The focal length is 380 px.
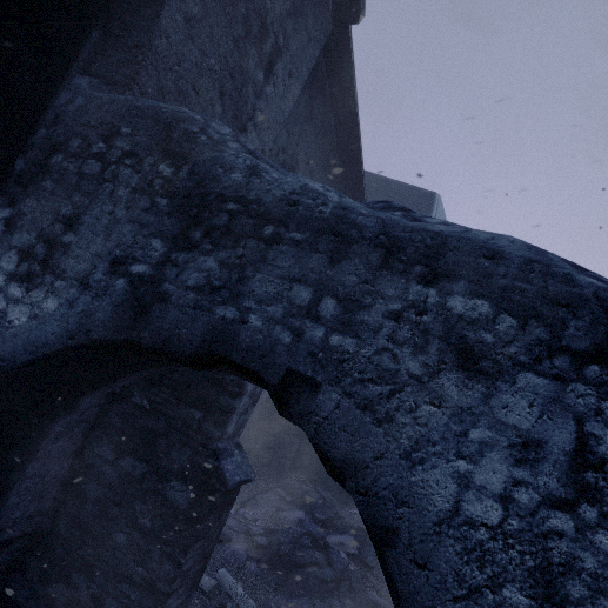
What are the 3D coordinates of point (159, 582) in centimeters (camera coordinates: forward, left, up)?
(284, 115, -222)

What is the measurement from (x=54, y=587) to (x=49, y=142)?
3.44 metres

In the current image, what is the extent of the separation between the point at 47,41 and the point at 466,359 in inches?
115

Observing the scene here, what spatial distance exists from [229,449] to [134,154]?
2.43 m

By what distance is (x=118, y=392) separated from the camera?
3348mm

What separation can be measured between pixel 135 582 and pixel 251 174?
10.6 ft

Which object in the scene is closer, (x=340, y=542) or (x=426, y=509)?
(x=426, y=509)

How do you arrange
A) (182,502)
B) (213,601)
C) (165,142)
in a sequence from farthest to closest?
1. (213,601)
2. (182,502)
3. (165,142)

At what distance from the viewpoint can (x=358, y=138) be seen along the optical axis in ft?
22.0

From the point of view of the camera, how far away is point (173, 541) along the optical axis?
290 cm

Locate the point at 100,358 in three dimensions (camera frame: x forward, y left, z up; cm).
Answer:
(208, 113, -31)

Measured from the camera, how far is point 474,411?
1326 mm

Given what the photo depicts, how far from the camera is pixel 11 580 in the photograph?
3060 millimetres

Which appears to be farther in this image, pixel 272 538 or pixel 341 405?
pixel 272 538

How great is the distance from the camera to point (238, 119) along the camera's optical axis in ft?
12.3

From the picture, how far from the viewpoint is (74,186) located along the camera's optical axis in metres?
2.23

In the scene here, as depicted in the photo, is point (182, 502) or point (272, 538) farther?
point (272, 538)

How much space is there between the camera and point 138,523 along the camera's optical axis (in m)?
2.99

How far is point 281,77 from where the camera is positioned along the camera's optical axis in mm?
4182

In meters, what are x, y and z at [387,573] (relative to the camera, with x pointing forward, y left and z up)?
(1.25, -0.29, -0.94)

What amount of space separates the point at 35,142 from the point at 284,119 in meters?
2.81

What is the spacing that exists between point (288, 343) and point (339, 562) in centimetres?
556

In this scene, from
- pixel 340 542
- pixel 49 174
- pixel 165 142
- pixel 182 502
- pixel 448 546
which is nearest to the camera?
pixel 448 546
